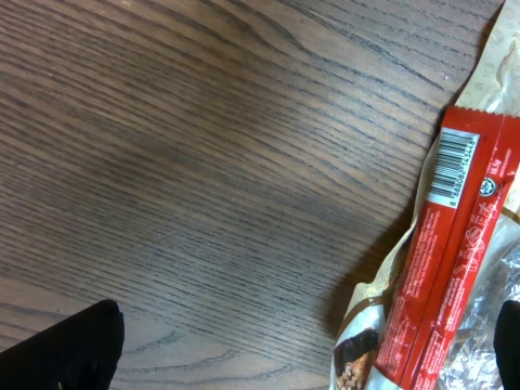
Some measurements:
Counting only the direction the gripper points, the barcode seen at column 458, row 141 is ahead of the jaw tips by 0.074m.
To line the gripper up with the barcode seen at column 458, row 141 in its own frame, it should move 0.066m right and 0.027m up.
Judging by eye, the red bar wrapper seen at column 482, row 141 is 0.145m from the camera.
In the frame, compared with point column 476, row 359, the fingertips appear higher.
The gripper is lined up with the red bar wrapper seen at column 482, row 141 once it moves 0.074m right and 0.029m up.
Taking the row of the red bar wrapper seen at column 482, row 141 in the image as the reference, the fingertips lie below it.
